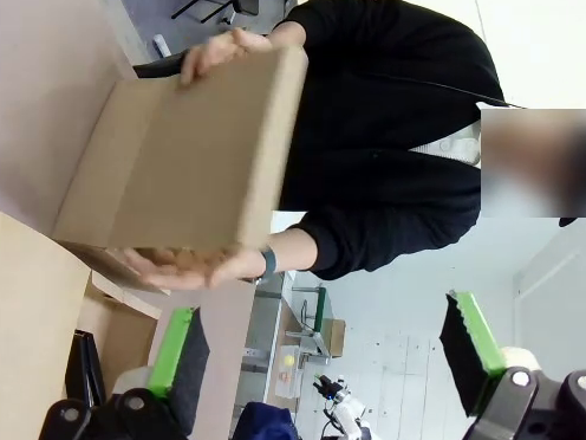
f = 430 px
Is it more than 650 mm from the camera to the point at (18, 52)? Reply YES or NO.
NO

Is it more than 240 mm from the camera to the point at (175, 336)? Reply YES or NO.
NO

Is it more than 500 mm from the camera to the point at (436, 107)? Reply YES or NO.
YES

